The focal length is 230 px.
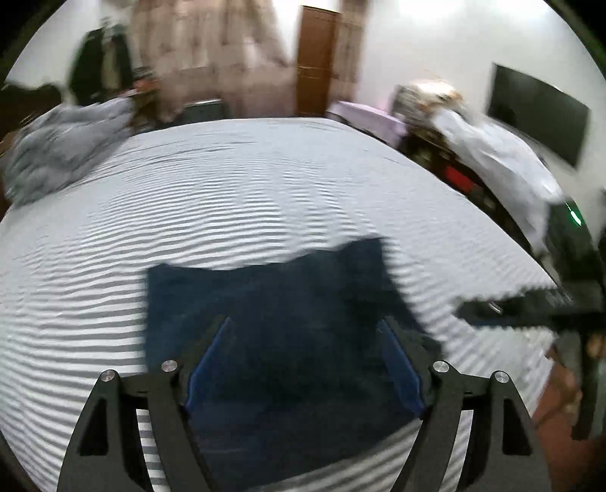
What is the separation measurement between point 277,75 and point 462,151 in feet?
8.63

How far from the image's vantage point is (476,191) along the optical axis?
128.1 centimetres

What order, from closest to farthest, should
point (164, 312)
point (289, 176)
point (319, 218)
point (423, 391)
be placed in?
point (423, 391), point (164, 312), point (319, 218), point (289, 176)

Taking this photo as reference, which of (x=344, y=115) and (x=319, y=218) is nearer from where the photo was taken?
(x=319, y=218)

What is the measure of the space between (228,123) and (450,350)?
127.8 centimetres

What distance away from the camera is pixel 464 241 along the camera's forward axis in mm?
448

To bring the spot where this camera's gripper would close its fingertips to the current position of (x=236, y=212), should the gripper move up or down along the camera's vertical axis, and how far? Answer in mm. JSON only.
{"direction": "up", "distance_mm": 109}

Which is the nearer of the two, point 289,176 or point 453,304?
point 453,304

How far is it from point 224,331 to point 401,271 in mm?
308

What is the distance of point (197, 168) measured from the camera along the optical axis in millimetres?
562

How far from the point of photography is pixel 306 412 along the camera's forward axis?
174 millimetres

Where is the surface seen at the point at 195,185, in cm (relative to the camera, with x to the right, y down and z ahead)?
(-25.1, -15.6, 48.2)

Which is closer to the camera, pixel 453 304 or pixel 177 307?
pixel 177 307

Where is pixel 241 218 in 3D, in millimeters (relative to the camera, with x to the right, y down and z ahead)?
(-108, -61, 398)

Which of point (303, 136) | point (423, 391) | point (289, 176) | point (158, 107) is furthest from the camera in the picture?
point (158, 107)

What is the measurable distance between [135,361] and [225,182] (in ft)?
1.39

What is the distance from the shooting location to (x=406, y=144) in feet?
6.04

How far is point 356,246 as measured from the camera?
367mm

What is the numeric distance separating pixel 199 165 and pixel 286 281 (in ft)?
1.60

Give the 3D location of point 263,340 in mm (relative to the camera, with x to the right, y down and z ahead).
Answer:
(-41, 90, 224)

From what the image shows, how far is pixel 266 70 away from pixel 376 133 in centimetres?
180.7

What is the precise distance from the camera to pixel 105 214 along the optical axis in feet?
1.23

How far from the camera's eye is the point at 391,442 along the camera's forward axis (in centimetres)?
15.5

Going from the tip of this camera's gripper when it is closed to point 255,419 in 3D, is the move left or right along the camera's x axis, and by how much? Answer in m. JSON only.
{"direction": "left", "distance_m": 0.042}

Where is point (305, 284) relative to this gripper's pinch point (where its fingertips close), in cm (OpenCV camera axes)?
(0.4, 0.5, 15.7)

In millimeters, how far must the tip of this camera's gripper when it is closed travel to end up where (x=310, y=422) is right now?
123

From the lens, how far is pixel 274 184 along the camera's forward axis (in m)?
0.51
